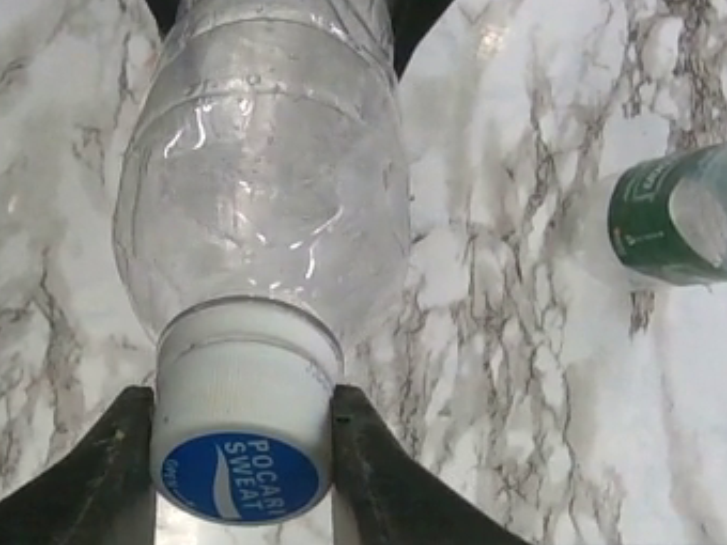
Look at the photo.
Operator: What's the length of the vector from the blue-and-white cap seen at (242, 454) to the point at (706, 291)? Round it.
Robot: 17 in.
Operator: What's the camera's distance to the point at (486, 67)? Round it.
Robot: 18 in.
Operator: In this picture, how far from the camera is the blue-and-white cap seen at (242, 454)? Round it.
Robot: 5 in.
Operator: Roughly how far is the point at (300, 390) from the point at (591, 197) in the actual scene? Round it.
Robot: 14 in.
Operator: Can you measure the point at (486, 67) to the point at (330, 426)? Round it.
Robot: 14 in.
